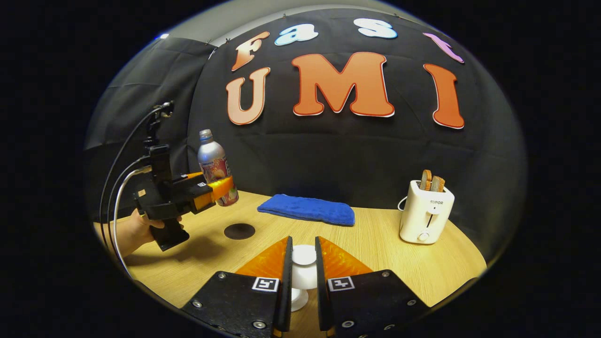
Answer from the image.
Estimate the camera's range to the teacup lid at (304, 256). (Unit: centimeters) 11.3 centimeters
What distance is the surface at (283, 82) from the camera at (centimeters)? 53.6 centimeters
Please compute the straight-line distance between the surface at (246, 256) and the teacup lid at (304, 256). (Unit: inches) 10.7 inches
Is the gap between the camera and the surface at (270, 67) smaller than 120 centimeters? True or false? true
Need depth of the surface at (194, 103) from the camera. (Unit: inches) 30.3 inches
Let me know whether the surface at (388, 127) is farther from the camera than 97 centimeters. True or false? false
